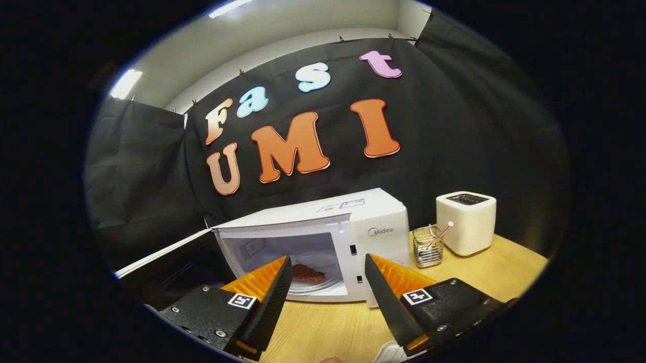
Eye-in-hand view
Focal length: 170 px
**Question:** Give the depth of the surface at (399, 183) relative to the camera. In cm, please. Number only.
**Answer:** 60.9

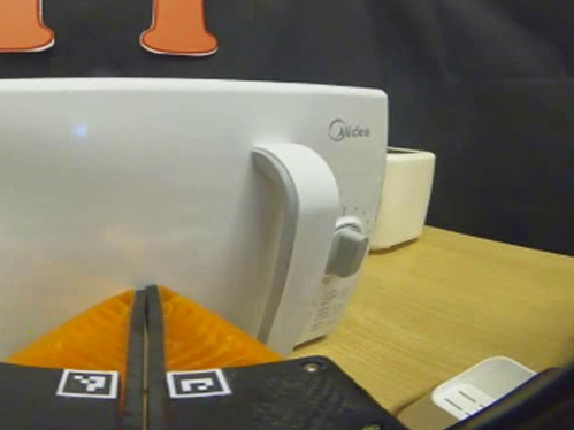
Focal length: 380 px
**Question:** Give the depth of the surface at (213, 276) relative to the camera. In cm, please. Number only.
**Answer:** 16.4

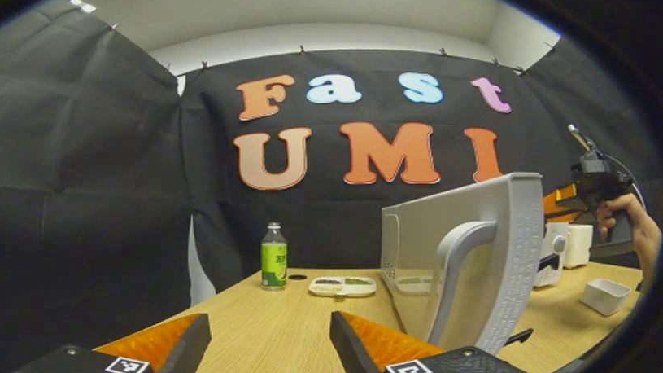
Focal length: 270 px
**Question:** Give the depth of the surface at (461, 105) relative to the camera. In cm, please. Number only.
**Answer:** 111.0

